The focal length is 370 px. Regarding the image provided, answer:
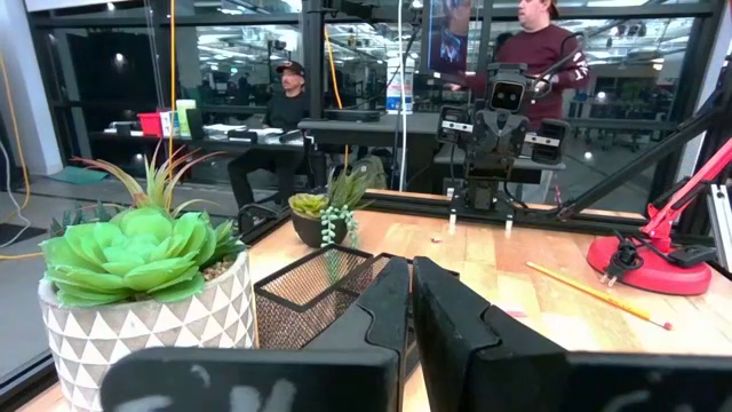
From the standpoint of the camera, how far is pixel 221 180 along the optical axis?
3891mm

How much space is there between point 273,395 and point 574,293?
1.743ft

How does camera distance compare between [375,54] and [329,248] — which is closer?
[329,248]

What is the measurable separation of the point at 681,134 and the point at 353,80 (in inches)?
114.11

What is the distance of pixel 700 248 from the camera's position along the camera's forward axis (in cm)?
51.6

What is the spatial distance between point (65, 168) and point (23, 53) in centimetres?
119.7

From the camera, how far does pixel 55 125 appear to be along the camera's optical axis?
158.95 inches

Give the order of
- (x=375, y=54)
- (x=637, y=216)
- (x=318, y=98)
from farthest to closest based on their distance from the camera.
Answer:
(x=375, y=54)
(x=318, y=98)
(x=637, y=216)

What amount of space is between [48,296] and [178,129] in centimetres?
228.6

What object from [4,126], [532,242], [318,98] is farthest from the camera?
[4,126]

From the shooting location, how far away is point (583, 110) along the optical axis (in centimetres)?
336.8

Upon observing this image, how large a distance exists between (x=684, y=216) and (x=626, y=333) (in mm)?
352

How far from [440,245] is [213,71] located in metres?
3.74

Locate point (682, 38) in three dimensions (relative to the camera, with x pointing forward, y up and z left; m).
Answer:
(3.078, 1.439, -2.624)

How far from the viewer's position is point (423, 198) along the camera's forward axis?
0.82 meters

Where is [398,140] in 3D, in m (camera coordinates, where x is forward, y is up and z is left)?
(1.073, 0.201, -0.084)

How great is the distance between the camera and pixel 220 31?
3.55 m

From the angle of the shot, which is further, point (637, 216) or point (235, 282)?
point (637, 216)

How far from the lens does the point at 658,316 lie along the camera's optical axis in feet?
1.42

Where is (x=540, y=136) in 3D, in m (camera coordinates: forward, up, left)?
(0.563, 0.112, -0.261)

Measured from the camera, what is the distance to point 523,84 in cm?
55.6

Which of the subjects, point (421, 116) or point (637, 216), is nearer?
point (637, 216)

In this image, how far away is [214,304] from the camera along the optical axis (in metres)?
0.24
